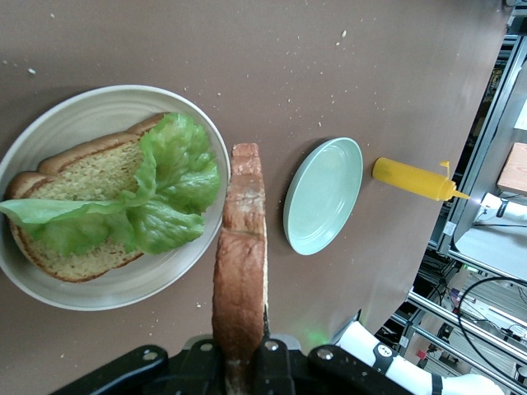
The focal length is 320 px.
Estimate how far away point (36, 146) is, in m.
0.221
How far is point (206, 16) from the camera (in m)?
0.288
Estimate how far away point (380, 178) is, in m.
0.672
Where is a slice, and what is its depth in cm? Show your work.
Position in the image: (240, 269)
Endpoints: (215, 269), (266, 269)
Size in pixels = 266 - 215 = 51 px
Real size ≈ 1.9 cm
Distance = focal length · real size / size in pixels = 320 · 1.9 / 51 = 11.9 cm
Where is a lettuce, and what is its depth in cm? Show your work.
Position in the image: (156, 218)
Endpoints: (48, 247), (214, 159)
Size in pixels = √((214 - 48)² + (247 - 159)²) = 188 px
Real size ≈ 16.2 cm
Distance = focal length · real size / size in pixels = 320 · 16.2 / 188 = 27.6 cm
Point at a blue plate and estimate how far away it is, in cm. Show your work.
Position in the image: (323, 192)
Endpoints: (295, 249), (350, 139)
Size in pixels = √((350 - 295)² + (249 - 139)²) = 123 px
Real size ≈ 20.0 cm
Distance = focal length · real size / size in pixels = 320 · 20.0 / 123 = 52.0 cm
